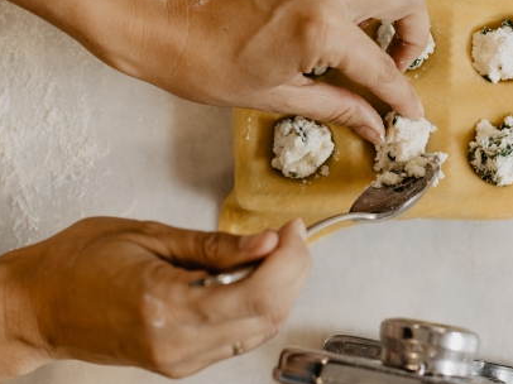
- the metal spoon at pixel (x=358, y=212) depth value: 19.7 inches
